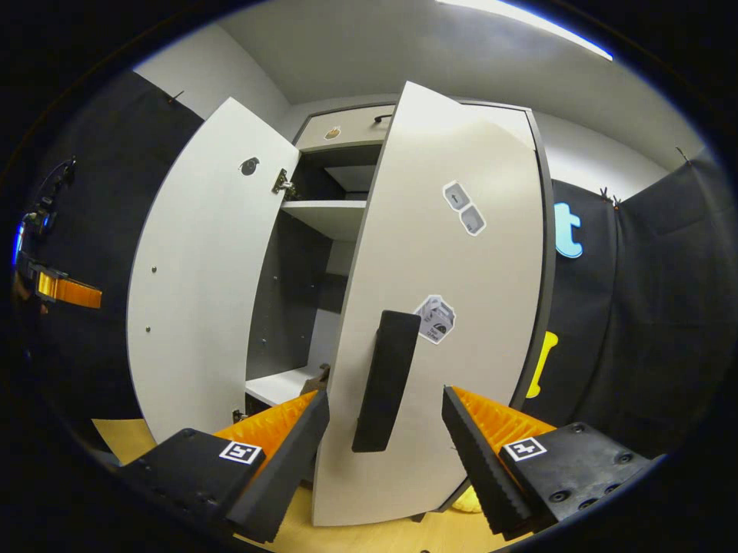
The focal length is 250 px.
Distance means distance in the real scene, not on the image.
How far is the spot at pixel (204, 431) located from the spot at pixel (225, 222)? Approx. 47.0 cm.
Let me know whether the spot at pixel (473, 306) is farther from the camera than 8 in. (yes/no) Yes.
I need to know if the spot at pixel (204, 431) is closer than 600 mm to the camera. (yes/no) Yes.
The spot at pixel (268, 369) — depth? Approx. 53.7 cm.
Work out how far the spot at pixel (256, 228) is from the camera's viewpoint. Approx. 44.2 cm.
